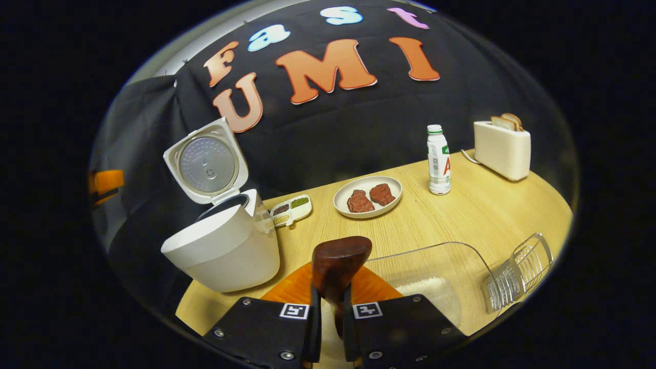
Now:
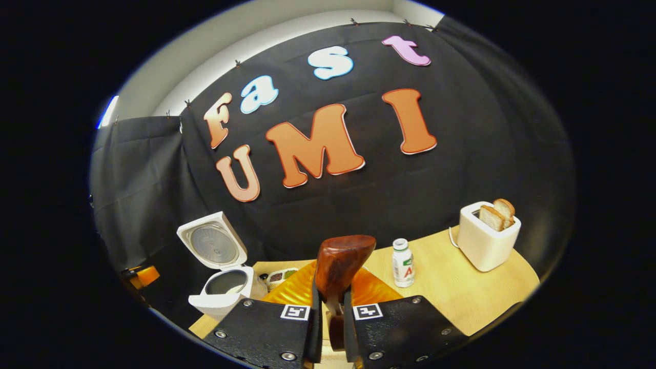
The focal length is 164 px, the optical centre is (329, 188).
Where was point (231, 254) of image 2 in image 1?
[229, 174]
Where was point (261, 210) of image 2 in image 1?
[261, 137]
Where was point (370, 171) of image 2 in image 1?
[381, 90]
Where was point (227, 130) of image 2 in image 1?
[230, 67]
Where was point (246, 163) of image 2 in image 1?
[250, 89]
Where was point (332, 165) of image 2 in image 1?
[344, 81]
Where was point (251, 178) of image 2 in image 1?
[254, 102]
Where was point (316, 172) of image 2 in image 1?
[328, 87]
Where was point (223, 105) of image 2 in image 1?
[228, 50]
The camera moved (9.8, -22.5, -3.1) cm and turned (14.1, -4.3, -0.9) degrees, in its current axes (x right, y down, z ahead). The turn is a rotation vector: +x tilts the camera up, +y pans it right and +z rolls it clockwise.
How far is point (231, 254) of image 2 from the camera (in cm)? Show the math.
Match in image 1: (229, 174)
Lens distortion: too large to triangulate
Estimated depth ≈ 48.2 cm
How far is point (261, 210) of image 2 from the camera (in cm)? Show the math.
Match in image 1: (261, 137)
Lens distortion: too large to triangulate
Estimated depth ≈ 82.6 cm
